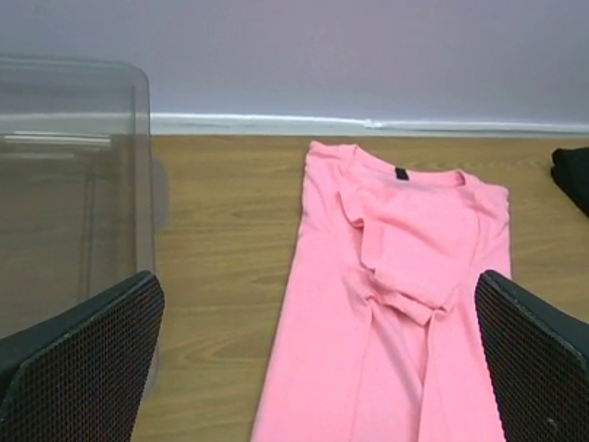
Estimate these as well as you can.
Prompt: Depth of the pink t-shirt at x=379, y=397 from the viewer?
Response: It's 50.4 cm away.

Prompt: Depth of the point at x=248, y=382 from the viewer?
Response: It's 49.7 cm away.

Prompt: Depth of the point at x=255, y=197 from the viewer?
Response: It's 65.7 cm away.

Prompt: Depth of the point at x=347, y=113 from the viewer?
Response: It's 80.5 cm away.

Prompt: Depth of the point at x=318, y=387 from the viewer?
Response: It's 50.2 cm away.

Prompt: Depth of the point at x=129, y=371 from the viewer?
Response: It's 13.0 cm away.

